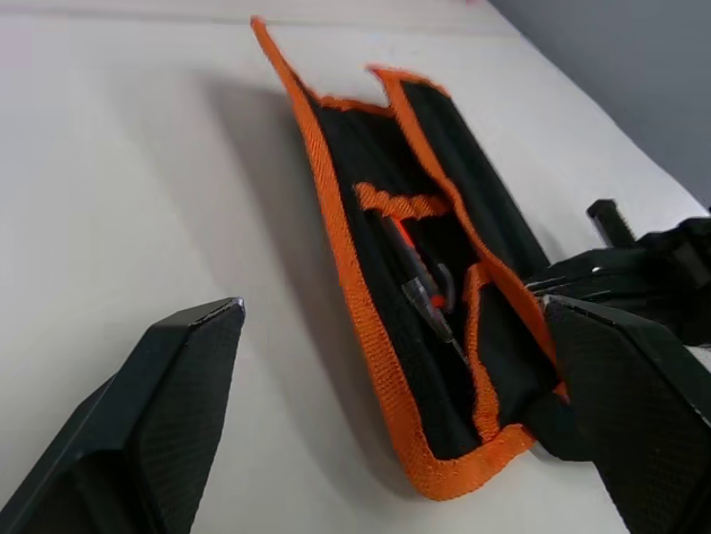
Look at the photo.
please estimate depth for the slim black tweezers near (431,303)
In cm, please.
14.9 cm, roughly.

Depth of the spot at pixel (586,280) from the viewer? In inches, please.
7.3 in or so.

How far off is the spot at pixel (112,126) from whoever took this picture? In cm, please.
I'd say 13.9 cm.

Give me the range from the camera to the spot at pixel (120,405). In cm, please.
Estimated at 6.0 cm.

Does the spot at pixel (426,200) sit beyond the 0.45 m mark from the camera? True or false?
false

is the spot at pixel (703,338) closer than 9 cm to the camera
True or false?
false

